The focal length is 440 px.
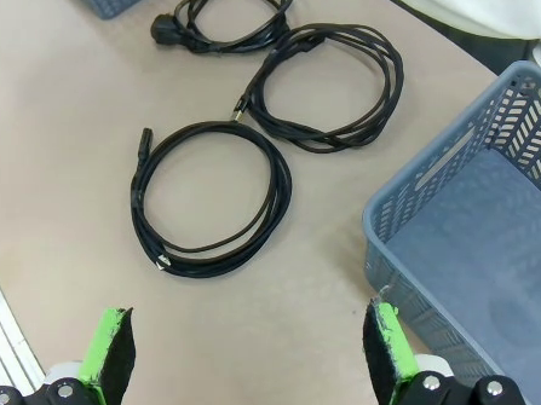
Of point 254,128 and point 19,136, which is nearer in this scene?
point 254,128

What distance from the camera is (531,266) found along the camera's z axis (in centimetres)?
37.3

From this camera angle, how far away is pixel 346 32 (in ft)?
1.58

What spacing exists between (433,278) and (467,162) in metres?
0.13

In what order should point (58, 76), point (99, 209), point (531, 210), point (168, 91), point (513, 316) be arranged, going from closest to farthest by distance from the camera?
1. point (513, 316)
2. point (531, 210)
3. point (99, 209)
4. point (168, 91)
5. point (58, 76)

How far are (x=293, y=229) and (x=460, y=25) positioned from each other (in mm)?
339

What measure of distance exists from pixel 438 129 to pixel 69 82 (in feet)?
1.53

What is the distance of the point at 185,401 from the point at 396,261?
0.23 metres

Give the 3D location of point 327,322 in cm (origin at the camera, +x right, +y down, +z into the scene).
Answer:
(5.1, 10.8, 38.2)

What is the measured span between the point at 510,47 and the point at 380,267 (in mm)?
388

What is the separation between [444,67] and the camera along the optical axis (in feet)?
1.56

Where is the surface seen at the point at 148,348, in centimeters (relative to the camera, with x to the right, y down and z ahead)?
(-11.4, 13.9, 38.7)

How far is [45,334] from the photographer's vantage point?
40.1 cm

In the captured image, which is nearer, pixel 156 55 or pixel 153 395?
pixel 153 395

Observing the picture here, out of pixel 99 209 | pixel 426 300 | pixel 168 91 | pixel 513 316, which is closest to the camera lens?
pixel 426 300

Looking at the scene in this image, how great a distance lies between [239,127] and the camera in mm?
458

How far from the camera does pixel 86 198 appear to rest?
0.46m

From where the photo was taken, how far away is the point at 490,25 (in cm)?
45.1

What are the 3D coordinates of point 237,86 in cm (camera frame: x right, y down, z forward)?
(-3.7, -13.4, 49.4)

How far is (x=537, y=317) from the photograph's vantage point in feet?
1.16

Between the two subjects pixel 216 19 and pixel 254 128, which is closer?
pixel 254 128

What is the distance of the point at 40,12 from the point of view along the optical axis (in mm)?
607

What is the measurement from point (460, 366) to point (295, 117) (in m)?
0.30
